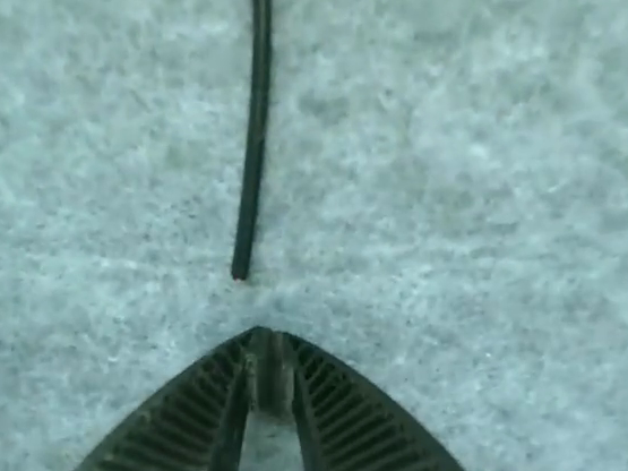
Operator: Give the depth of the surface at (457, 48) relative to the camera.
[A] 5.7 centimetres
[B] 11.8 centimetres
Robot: [B]
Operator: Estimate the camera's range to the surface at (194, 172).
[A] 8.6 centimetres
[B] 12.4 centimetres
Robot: [B]
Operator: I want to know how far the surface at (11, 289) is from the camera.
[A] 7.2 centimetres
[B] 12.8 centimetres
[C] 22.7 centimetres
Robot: [B]
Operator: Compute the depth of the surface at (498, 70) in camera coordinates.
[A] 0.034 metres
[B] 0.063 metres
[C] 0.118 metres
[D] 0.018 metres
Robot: [C]
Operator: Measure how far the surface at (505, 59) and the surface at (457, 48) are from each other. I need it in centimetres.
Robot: 1.1 centimetres
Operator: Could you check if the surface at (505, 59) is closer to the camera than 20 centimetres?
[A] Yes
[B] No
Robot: [A]
